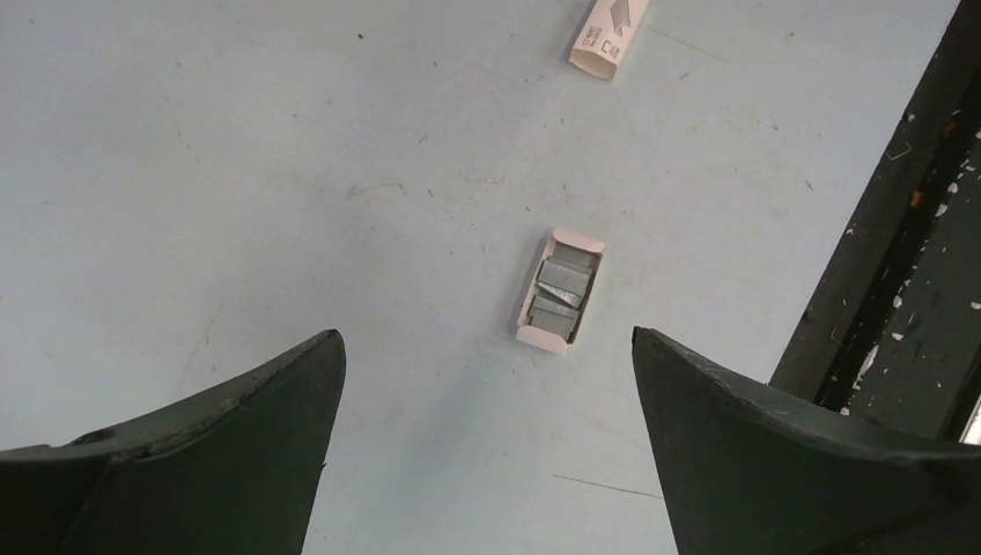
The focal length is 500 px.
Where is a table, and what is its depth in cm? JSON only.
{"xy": [289, 138], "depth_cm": 34.1}
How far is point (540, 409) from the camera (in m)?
0.276
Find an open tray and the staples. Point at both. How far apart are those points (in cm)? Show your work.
Open tray: pixel (528, 334), depth ≈ 27.3 cm
Staples: pixel (563, 285), depth ≈ 27.8 cm
Offset in the image plane ≈ 3.4 cm
Depth offset = 27.8 - 27.3 = 0.5 cm
Straight-line distance = sqrt(offset in the image plane^2 + depth offset^2) = sqrt(3.4^2 + 0.5^2) = 3.4 cm
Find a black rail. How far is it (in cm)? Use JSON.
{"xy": [914, 231], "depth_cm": 25.9}
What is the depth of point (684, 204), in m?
0.282
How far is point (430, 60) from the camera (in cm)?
33.1
